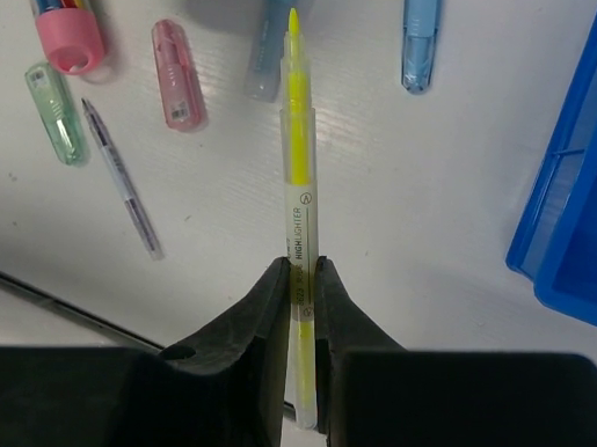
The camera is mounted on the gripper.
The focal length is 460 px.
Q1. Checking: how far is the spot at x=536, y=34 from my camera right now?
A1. 31 centimeters

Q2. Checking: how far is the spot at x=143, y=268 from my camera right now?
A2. 38 centimeters

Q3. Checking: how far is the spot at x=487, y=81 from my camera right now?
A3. 31 centimeters

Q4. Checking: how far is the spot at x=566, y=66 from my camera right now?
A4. 30 centimeters

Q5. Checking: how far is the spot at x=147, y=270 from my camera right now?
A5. 38 centimeters

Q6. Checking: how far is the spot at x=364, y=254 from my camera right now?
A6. 34 centimeters

